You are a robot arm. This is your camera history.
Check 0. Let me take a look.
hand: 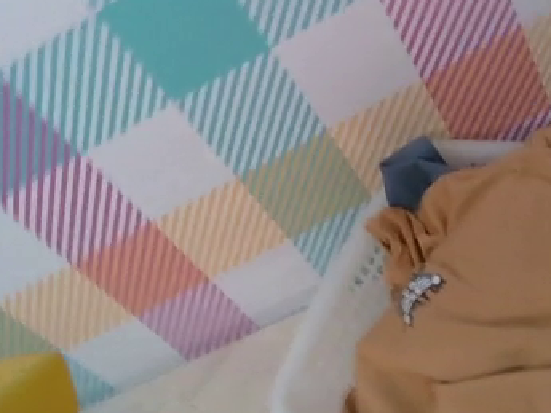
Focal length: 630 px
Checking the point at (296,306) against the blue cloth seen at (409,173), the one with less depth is the blue cloth seen at (409,173).
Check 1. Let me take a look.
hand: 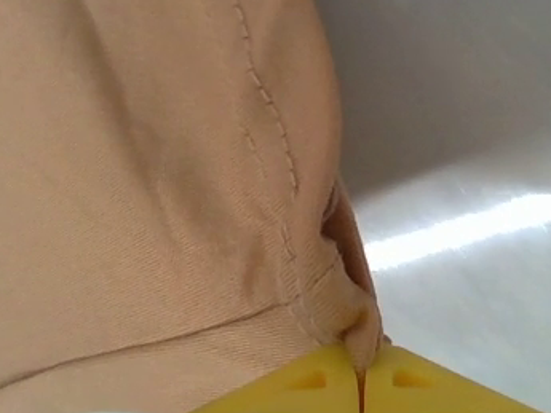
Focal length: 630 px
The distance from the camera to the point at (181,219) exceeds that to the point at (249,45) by 2.4 cm.
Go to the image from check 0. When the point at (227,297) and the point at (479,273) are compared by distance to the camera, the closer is the point at (479,273).
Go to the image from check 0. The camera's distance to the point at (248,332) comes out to 63.3 cm.
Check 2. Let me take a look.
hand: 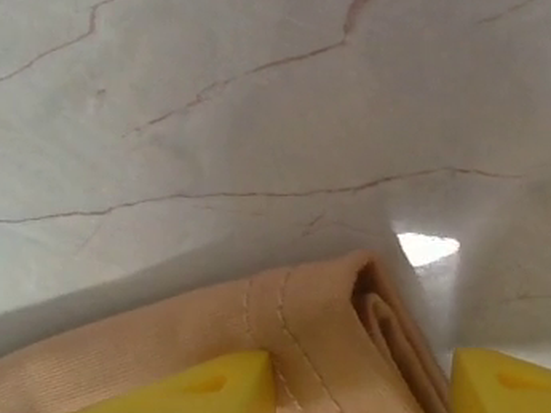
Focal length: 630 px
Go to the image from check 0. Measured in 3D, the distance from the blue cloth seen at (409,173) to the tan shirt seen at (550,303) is 16.9 cm.
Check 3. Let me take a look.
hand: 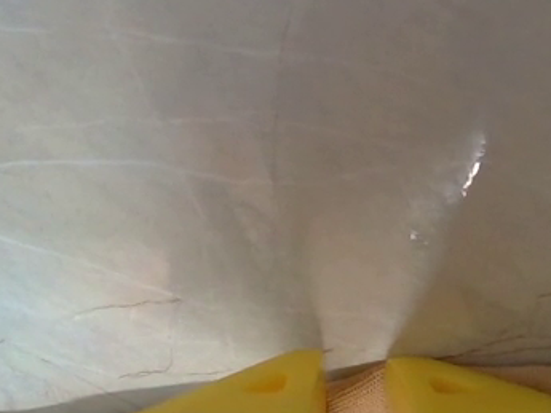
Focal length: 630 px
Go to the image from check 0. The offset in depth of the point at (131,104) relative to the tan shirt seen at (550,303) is 13.6 cm.
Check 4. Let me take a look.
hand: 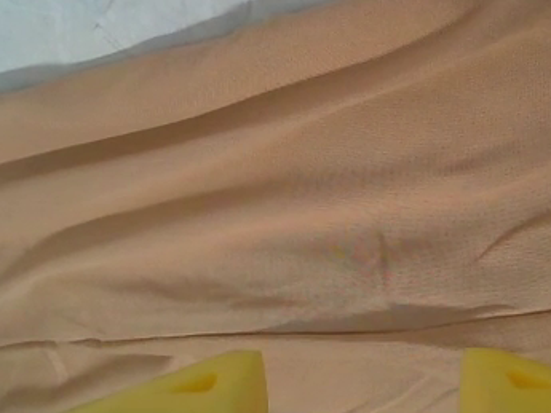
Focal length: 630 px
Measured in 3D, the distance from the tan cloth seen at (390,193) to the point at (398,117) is 2.3 cm.
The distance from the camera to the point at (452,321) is 18.5 cm.
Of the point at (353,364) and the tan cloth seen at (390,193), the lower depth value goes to the tan cloth seen at (390,193).
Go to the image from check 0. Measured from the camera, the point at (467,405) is 36.2 cm away.
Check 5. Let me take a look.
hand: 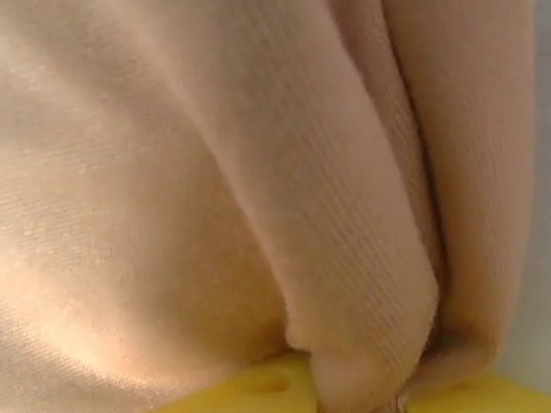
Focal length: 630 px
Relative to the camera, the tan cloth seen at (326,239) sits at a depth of 6.9 cm.
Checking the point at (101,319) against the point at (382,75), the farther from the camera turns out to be the point at (101,319).
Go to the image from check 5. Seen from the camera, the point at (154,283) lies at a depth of 8.5 cm.
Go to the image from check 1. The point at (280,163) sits 12.6 cm from the camera.
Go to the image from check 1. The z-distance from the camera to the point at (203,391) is 16.4 cm.
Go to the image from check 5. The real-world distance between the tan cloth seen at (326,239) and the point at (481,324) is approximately 2.4 cm.
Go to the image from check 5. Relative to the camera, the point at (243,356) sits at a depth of 8.8 cm.
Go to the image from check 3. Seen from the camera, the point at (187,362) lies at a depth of 11.0 cm.
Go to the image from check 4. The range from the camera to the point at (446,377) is 19.5 cm.
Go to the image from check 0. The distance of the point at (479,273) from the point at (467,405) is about 7.7 cm.
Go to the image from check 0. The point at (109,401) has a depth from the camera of 67.7 cm.
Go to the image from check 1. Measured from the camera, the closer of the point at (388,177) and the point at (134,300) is the point at (388,177).
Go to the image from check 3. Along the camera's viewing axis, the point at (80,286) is 10.5 cm out.
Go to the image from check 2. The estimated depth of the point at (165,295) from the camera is 10.8 cm.
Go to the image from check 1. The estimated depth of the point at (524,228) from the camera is 11.4 cm.
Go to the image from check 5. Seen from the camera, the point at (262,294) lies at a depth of 8.3 cm.
